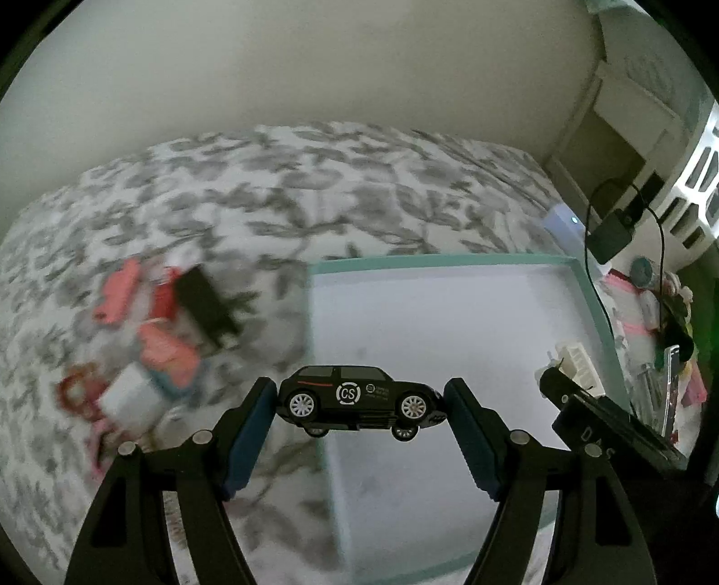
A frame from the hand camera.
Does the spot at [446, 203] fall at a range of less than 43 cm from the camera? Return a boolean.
True
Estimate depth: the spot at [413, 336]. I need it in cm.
About 20.9 cm from the camera.
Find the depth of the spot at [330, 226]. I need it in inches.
10.0 in or so.
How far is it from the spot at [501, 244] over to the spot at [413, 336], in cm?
roughly 15.9 cm
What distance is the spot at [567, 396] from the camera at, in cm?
The camera is 11.9 cm from the spot at [567, 396].
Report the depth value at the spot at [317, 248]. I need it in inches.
That's 9.5 in.
